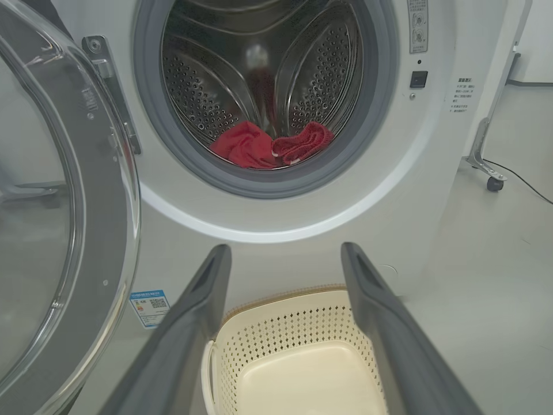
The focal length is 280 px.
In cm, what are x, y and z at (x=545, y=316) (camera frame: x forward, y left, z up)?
(55.0, -54.2, -22.1)

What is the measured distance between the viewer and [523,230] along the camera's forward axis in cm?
78.6

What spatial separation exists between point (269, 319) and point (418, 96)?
1.267ft

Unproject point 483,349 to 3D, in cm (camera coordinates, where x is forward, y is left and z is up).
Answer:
(50.0, -37.1, -25.5)

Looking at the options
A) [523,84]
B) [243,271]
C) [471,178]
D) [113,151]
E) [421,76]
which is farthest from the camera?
[523,84]

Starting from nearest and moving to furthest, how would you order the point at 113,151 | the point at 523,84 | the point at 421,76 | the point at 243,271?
the point at 113,151
the point at 421,76
the point at 243,271
the point at 523,84

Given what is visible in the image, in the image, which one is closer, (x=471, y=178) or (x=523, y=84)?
(x=471, y=178)

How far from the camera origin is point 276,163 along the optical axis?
0.463 m

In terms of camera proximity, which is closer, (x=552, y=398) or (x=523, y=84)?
(x=552, y=398)

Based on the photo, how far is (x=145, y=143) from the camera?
358 mm

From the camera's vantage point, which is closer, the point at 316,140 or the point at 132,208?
the point at 132,208

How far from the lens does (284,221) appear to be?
44.6 cm

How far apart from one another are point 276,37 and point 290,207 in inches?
14.01

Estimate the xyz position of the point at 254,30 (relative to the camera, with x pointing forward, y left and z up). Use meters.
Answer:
(0.549, 0.043, 0.348)

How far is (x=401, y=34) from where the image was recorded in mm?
318

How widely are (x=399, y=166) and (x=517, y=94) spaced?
102.47 inches

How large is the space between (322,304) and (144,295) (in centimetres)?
29.7

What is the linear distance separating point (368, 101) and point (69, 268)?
37.5 centimetres

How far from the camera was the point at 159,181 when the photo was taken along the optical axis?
1.274 feet

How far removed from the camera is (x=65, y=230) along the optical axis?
0.792ft

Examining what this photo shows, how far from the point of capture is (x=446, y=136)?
378 millimetres

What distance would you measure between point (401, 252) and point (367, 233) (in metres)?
0.086

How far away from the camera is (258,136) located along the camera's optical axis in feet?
1.445
